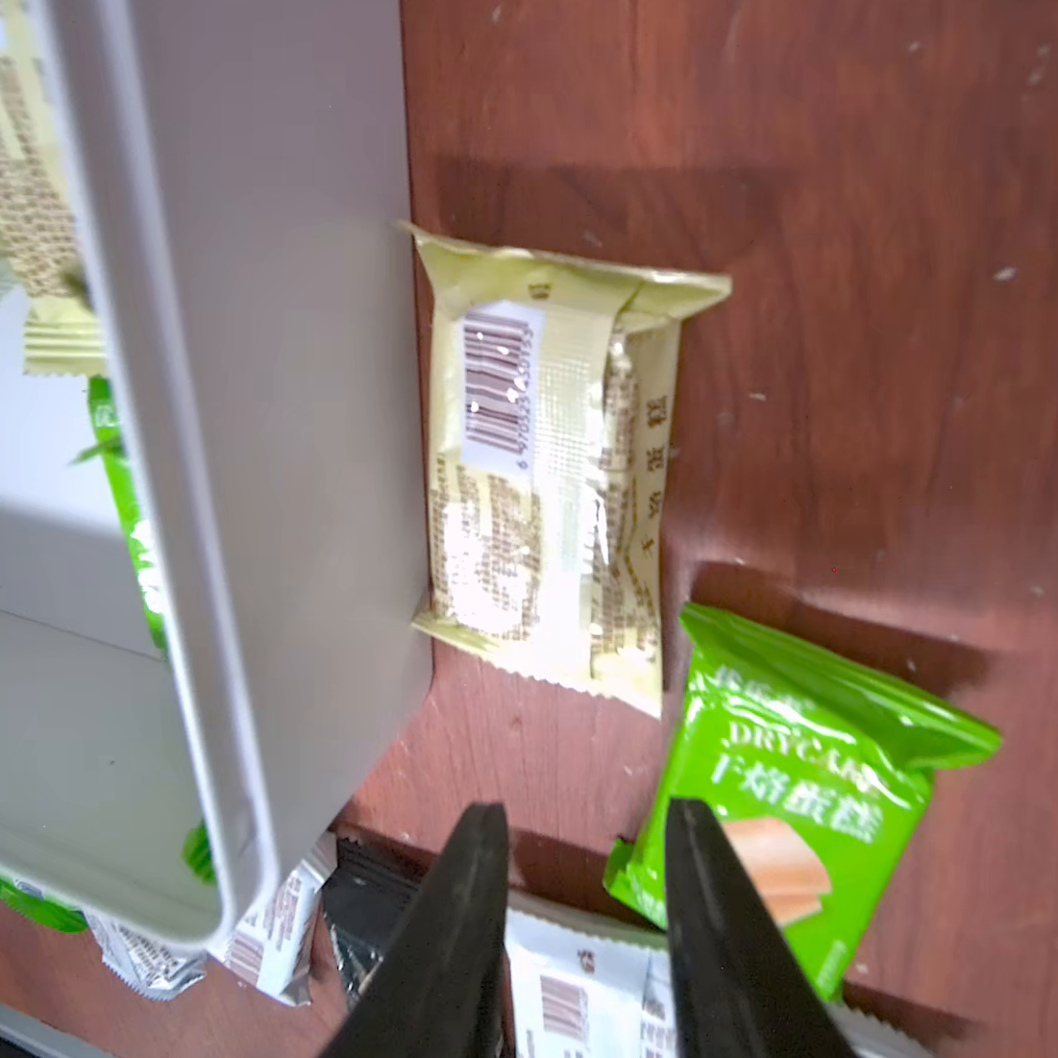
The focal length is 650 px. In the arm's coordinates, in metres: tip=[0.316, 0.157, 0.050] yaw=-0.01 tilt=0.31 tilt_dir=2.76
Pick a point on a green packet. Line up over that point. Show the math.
Green packet: at (798, 778)
Spot straight below the gripper: (649, 708)
Error right in the picture ≈ 0.027 m
Error up in the picture ≈ -0.004 m
Picture right, in the arm's axes = (cos(yaw), sin(yaw)) = (cos(-0.01), sin(-0.01)) = (1.000, -0.010)
Picture up, in the arm's axes = (-sin(yaw), cos(yaw)) = (0.010, 1.000)
Move = error right · picture right + error up · picture up = 0.027 · (1.000, -0.010) + (-0.004) · (0.010, 1.000) = (0.027, -0.004) m
New position = tip + move = (0.316, 0.157) + (0.027, -0.004) = (0.343, 0.153) m
Length of the move = √(0.027² + (-0.004)²) = 0.027 m
Already lined up (within 0.02 m)? 0.027 ≥ 0.02, so no
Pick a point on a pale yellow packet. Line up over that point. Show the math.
Pale yellow packet: at (550, 479)
Spot straight below the gripper: (649, 708)
Error right in the picture ≈ -0.017 m
Error up in the picture ≈ 0.044 m
Picture right, in the arm's axes = (cos(yaw), sin(yaw)) = (cos(-0.01), sin(-0.01)) = (1.000, -0.010)
Picture up, in the arm's axes = (-sin(yaw), cos(yaw)) = (0.010, 1.000)
Move = error right · picture right + error up · picture up = -0.017 · (1.000, -0.010) + 0.044 · (0.010, 1.000) = (-0.017, 0.044) m
New position = tip + move = (0.316, 0.157) + (-0.017, 0.044) = (0.299, 0.201) m
Length of the move = √((-0.017)² + 0.044²) = 0.047 m
Already lined up (within 0.02 m)? 0.047 ≥ 0.02, so no
